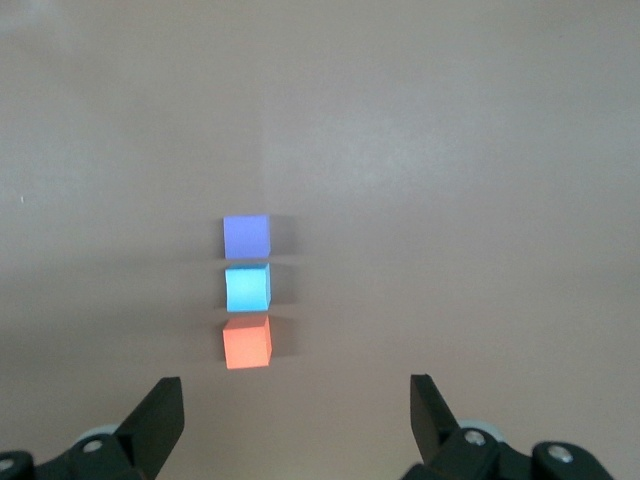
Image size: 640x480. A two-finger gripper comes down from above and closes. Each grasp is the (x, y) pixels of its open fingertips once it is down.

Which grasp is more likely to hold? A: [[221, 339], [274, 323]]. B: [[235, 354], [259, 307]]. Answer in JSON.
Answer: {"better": "A", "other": "finger_hits_object"}

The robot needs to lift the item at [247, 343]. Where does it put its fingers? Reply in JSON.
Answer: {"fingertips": [[222, 342], [275, 337]]}

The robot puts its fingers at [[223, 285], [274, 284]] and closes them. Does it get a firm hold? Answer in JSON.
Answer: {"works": true}

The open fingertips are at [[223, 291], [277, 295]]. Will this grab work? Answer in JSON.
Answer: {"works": true}

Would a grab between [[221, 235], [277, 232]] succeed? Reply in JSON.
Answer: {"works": true}

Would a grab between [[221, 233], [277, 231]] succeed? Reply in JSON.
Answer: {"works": true}

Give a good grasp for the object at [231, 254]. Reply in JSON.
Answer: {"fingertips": [[222, 236], [276, 233]]}

